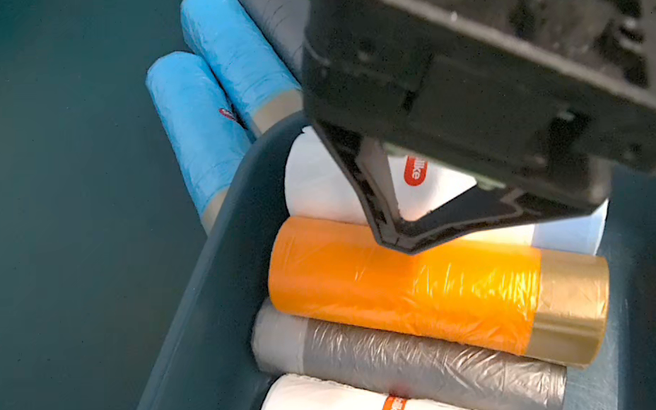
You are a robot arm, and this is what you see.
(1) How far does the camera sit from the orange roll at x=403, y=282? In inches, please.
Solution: Close to 7.9 in.
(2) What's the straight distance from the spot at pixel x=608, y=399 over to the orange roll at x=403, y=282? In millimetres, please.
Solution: Roughly 135 mm.
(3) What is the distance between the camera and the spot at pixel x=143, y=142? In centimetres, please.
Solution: Looks like 37.6 cm.
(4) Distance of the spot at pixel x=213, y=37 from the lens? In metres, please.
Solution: That's 0.362 m.
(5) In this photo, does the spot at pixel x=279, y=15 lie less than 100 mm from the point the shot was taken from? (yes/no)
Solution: No
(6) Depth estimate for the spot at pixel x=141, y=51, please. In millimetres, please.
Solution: About 420 mm.
